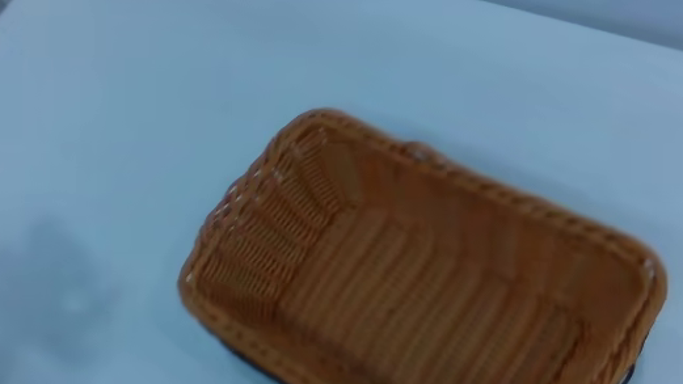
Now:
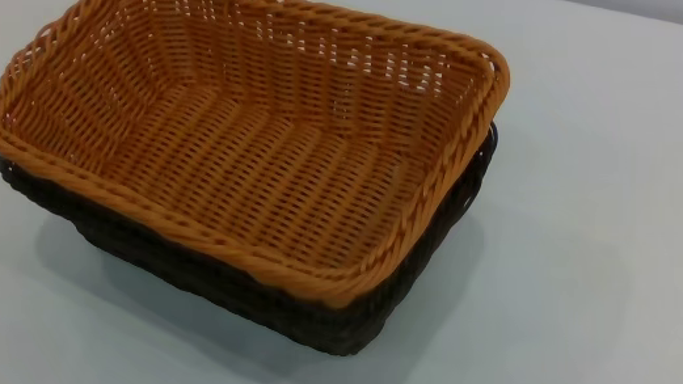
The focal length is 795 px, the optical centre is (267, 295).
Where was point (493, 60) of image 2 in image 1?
[653, 268]
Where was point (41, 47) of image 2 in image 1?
[228, 204]
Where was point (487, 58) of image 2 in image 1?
[647, 265]
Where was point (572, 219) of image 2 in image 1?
out of view
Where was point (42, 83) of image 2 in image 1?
[229, 239]
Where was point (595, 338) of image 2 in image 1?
out of view
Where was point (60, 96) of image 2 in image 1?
[245, 242]
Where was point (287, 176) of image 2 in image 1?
[446, 321]
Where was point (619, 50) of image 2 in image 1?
out of view
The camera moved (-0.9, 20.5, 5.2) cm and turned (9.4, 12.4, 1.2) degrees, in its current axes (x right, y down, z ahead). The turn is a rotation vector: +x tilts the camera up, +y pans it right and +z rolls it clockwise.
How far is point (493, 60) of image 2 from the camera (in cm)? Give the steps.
In image 1: (653, 268)
Lens distortion: small
Without the rotation = (653, 268) rotated by (-9.4, -12.4, -1.2) degrees = (460, 391)
Disparity in y = 391 - 60 = 331 px
Pixels from centre = 391 - 295 = 96 px
Depth = (focal length · move down - pixels from centre · move ahead) / disparity = (795 · 20.5 - 96 · 5.2) / 331 = (16297.5 - 499.2) / 331 = 15798.3 / 331 = 47.7 cm
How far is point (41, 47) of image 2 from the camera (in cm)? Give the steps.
In image 1: (228, 204)
Lens distortion: small
Without the rotation = (228, 204) rotated by (-9.4, -12.4, -1.2) degrees = (51, 337)
Disparity in y = 337 - 47 = 290 px
Pixels from centre = 337 - 295 = 42 px
Depth = (focal length · move down - pixels from centre · move ahead) / disparity = (795 · 20.5 - 42 · 5.2) / 290 = (16297.5 - 218.4) / 290 = 16079.1 / 290 = 55.4 cm
